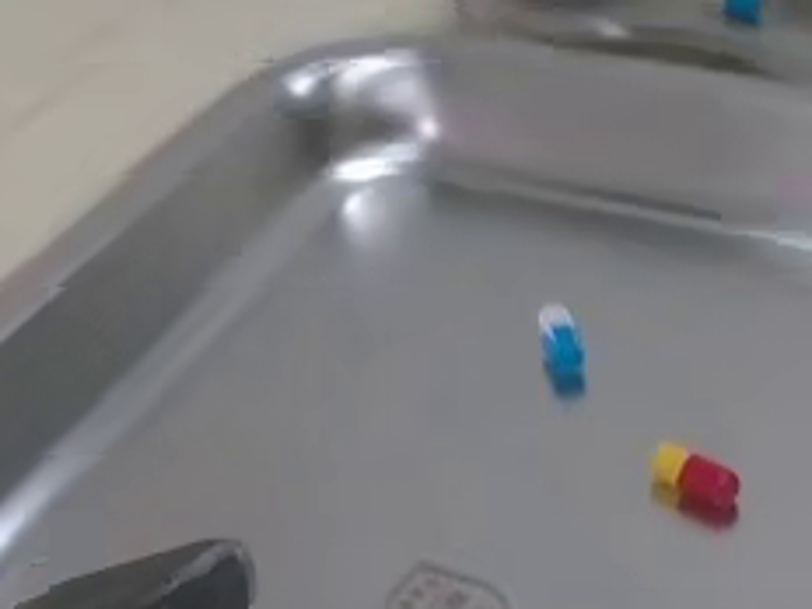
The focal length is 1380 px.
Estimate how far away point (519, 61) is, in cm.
32.6
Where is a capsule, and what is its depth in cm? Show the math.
Position in the image: (698, 488)
Endpoints: (651, 462), (736, 504)
Size in the image = sqrt((736 - 651)^2 + (504 - 462)^2) = 95 px
True size ≈ 1.8 cm
Distance = focal length * true size / size in the image = 1380 * 1.8 / 95 = 26.1 cm
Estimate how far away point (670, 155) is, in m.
0.320
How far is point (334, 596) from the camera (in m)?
0.237
